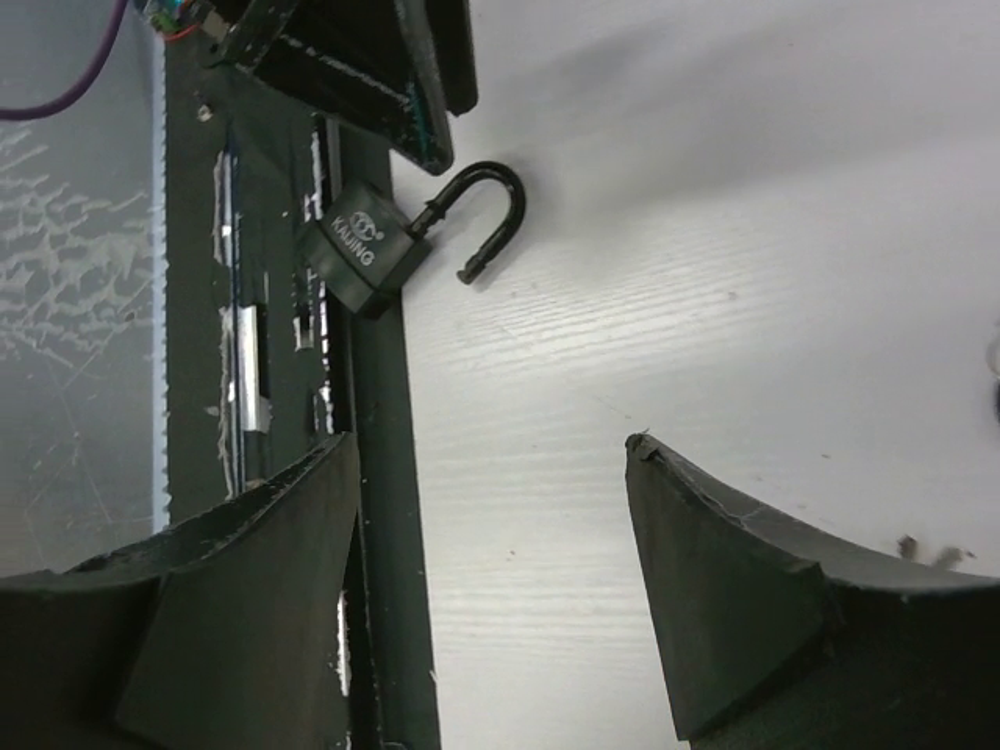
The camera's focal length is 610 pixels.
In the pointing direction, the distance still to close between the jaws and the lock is 5.8 in.
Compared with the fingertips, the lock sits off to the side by 2.4 in left.
